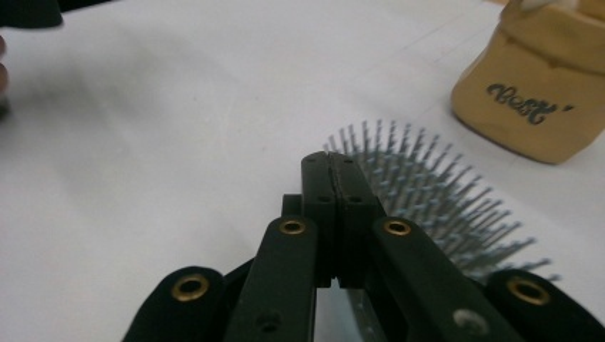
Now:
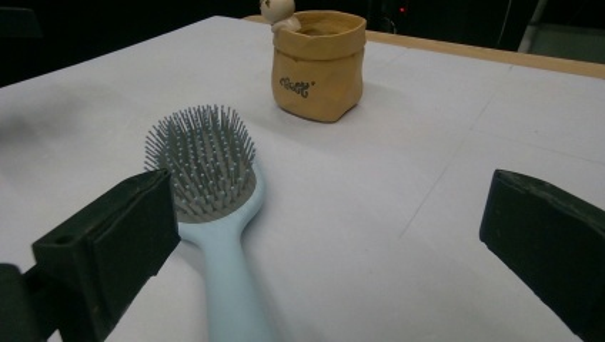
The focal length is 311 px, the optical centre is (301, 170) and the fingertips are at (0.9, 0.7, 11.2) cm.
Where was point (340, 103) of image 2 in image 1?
[586, 142]
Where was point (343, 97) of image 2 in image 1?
[593, 135]
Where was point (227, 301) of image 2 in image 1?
out of view
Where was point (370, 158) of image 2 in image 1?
out of view
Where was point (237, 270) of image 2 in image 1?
out of view
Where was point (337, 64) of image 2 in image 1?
out of view
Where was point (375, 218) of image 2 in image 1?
out of view
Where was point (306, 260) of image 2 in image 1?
out of view
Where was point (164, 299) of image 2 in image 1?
out of view
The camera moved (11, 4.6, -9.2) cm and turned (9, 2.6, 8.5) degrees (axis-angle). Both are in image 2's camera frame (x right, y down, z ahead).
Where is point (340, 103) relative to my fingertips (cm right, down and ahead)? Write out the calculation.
In image 1: (586, 142)
Lens distortion: small
With the camera's turn undone = (586, 142) rotated by (-9, -2.6, -8.5) degrees = (555, 152)
Disparity in x = 555 - 340 = 215 px
Pixels from centre = 555 - 301 = 254 px
Depth = (focal length · move right - pixels from centre · move ahead) / disparity = (311 · 11 - 254 · (-9.2)) / 215 = (3421 - (-2336.8)) / 215 = 5757.8 / 215 = 26.8 cm
Right of the camera = (x - centre x) · depth / focal length = (340 - 301) · 26.8 / 311 = 3.4 cm
Down from the camera = (y - centre y) · depth / focal length = (103 - 170) · 26.8 / 311 = -5.8 cm
Offset = (right, down, depth) - fingertips = (3.4, -5.8, 26.8) - (0.9, 0.7, 11.2) = (2.5, -6.5, 15.6) cm
Between the fingers? no
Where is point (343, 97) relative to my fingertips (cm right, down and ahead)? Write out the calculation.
In image 1: (593, 135)
Lens distortion: small
With the camera's turn undone = (593, 135) rotated by (-9, -2.6, -8.5) degrees = (559, 145)
Disparity in x = 559 - 343 = 216 px
Pixels from centre = 559 - 301 = 258 px
Depth = (focal length · move right - pixels from centre · move ahead) / disparity = (311 · 11 - 258 · (-9.2)) / 216 = (3421 - (-2373.6)) / 216 = 5794.6 / 216 = 26.8 cm
Right of the camera = (x - centre x) · depth / focal length = (343 - 301) · 26.8 / 311 = 3.6 cm
Down from the camera = (y - centre y) · depth / focal length = (97 - 170) · 26.8 / 311 = -6.3 cm
Offset = (right, down, depth) - fingertips = (3.6, -6.3, 26.8) - (0.9, 0.7, 11.2) = (2.7, -7.0, 15.6) cm
Between the fingers? no
